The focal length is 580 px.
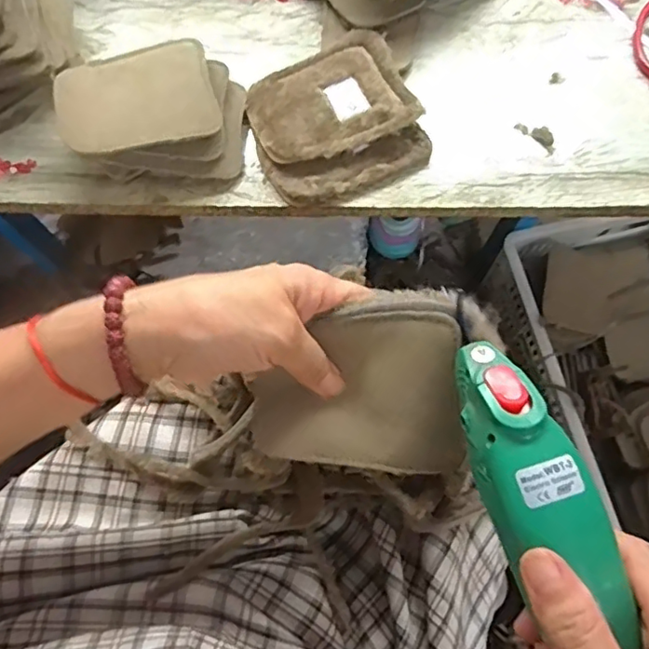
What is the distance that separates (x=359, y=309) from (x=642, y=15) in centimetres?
43.9

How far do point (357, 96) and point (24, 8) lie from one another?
261 millimetres

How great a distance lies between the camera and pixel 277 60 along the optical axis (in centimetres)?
50.7

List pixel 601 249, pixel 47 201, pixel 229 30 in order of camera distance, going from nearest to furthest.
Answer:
pixel 47 201
pixel 229 30
pixel 601 249

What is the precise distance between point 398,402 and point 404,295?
5.5 centimetres

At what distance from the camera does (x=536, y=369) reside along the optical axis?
83.1 cm

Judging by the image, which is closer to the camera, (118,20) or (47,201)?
(47,201)

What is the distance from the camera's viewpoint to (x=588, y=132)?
47.5 centimetres

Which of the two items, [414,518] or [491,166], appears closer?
[414,518]

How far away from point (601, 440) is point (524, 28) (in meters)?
0.580

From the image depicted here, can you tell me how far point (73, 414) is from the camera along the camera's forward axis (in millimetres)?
297

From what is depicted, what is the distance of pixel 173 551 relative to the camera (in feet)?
1.232

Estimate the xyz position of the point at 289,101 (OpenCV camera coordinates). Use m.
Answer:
(-0.028, -0.178, 0.463)

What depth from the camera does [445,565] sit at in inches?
16.05

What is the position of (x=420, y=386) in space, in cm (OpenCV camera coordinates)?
(4.8, 3.1, 29.1)

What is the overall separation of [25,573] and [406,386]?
0.265 meters

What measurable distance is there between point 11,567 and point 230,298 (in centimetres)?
24.2

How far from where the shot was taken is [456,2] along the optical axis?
0.524 meters

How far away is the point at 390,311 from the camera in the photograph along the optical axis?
0.291m

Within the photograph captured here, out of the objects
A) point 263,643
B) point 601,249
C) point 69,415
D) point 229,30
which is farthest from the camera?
point 601,249

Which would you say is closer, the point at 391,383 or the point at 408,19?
the point at 391,383

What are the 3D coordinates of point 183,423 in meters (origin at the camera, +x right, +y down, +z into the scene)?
(-0.100, 0.070, 0.412)

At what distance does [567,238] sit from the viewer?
844 mm
